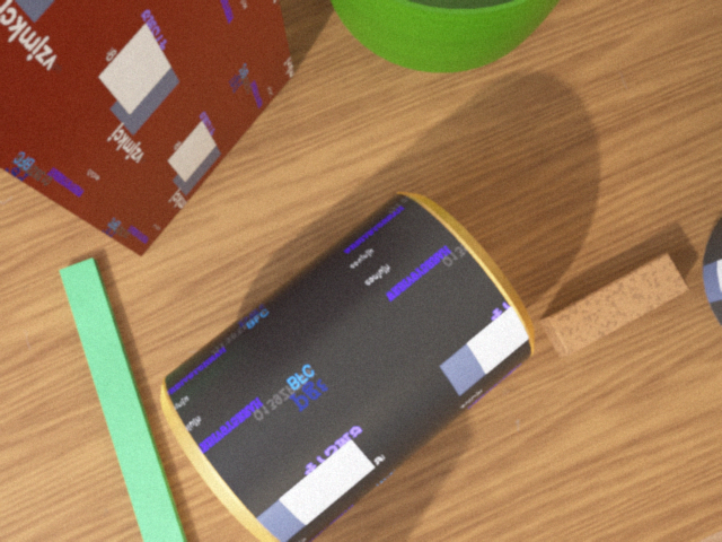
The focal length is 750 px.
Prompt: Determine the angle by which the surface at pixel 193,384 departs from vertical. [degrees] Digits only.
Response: 47

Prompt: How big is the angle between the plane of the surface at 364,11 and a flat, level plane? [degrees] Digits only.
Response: 87

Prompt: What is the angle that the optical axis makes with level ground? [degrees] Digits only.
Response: 81

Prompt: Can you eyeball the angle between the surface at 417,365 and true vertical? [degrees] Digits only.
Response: 69

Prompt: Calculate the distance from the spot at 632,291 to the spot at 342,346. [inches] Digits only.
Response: 5

